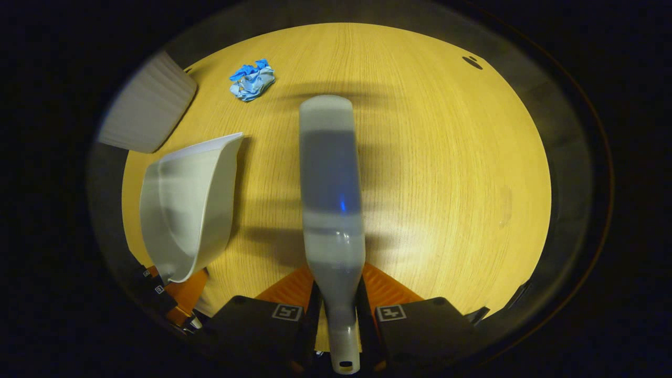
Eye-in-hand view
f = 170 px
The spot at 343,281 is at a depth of 89 mm.
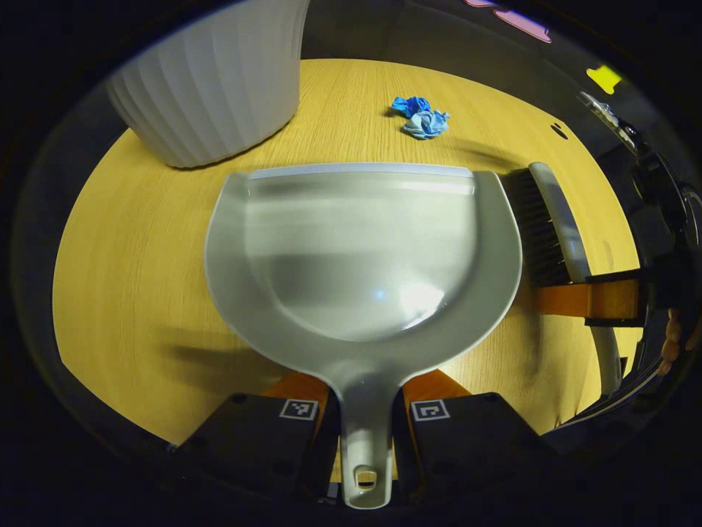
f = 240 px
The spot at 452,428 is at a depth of 53 mm.
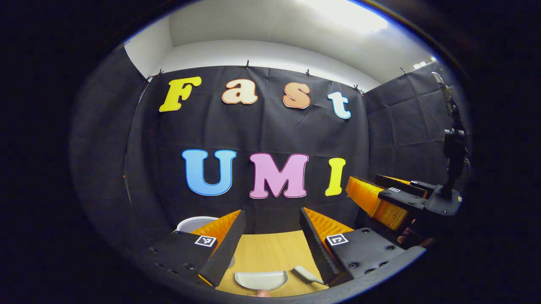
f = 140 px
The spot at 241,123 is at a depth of 443 mm.
